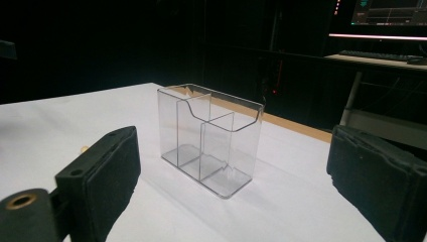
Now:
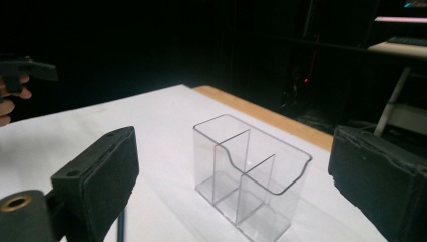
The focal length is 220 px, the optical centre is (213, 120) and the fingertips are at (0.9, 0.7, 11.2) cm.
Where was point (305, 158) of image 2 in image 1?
[259, 108]
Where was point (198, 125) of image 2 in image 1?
[163, 88]
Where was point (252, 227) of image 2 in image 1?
[215, 182]
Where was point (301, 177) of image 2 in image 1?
[255, 122]
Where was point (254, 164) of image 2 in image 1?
[215, 117]
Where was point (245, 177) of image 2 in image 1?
[205, 124]
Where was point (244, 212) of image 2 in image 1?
[207, 171]
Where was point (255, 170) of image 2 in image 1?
[215, 120]
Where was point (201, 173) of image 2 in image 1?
[167, 145]
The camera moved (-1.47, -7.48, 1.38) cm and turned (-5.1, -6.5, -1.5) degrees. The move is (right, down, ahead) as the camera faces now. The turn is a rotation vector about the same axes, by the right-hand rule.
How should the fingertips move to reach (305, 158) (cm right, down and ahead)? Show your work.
In image 1: (259, 108)
Lens distortion: small
Corrected for the turn = (259, 108) rotated by (5.1, 6.5, 1.5) degrees = (287, 89)
Disparity in y = 89 - 158 = -69 px
Pixels from centre = 89 - 120 = -31 px
Depth = (focal length · move down - pixels from centre · move ahead) / disparity = (220 · (-7.48) - (-31) · 1.38) / (-69) = (-1645.6 - (-42.78)) / (-69) = -1602.82 / (-69) = 23.2 cm
Right of the camera ≈ 9.9 cm
Down from the camera ≈ 4.0 cm
From the fingertips = (right, down, depth) - fingertips = (9.9, 4.0, 23.2) - (0.9, 0.7, 11.2) = (9.0, 3.3, 12.0) cm
Would the fingertips close on that exact spot? no
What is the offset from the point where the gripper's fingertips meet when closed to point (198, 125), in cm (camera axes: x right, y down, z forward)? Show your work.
In image 1: (163, 88)
Lens distortion: small
Corrected for the turn = (163, 88) rotated by (5.1, 6.5, 1.5) degrees = (189, 67)
Disparity in y = 67 - 125 = -58 px
Pixels from centre = 67 - 120 = -53 px
Depth = (focal length · move down - pixels from centre · move ahead) / disparity = (220 · (-7.48) - (-53) · 1.38) / (-58) = (-1645.6 - (-73.14)) / (-58) = -1572.46 / (-58) = 27.1 cm
Right of the camera = (x - centre x) · depth / focal length = (198 - 213) · 27.1 / 220 = -1.8 cm
Down from the camera = (y - centre y) · depth / focal length = (125 - 120) · 27.1 / 220 = 0.6 cm
From the fingertips = (right, down, depth) - fingertips = (-1.8, 0.6, 27.1) - (0.9, 0.7, 11.2) = (-2.7, -0.1, 15.9) cm
Would the fingertips close on that exact spot? no
